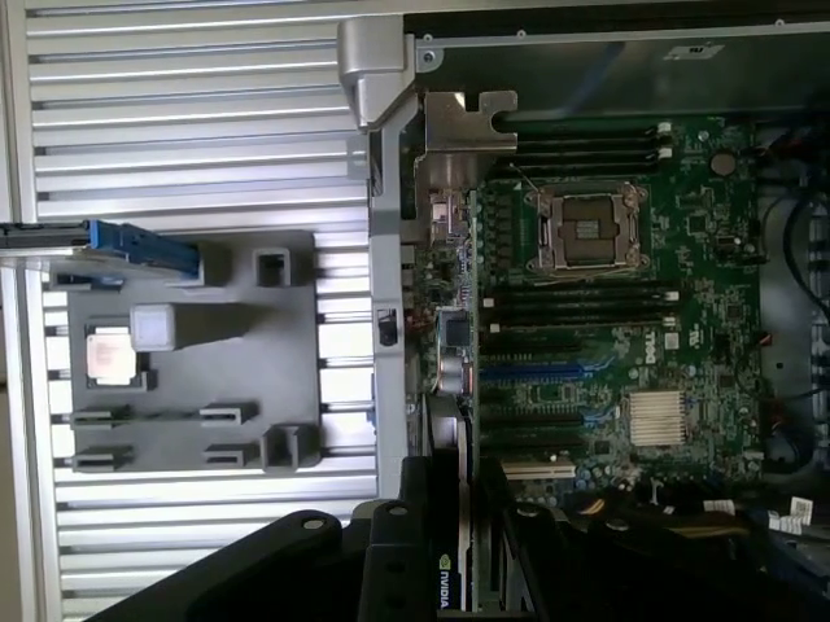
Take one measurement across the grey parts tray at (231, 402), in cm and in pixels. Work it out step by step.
Actual size ≈ 21.4 cm
Edge pixels: (71, 360), (316, 351)
Apparent size = √((316 - 71)² + (360 - 351)²) = 245 px
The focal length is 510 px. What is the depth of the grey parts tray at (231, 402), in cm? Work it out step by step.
Distance = focal length × actual size / apparent size = 510 × 21.4 / 245 = 44.5 cm
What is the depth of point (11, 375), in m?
0.452
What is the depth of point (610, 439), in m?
0.425
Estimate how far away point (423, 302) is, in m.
0.416
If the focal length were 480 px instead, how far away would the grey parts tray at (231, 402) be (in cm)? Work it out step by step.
Distance = focal length × actual size / apparent size = 480 × 21.4 / 245 = 41.9 cm
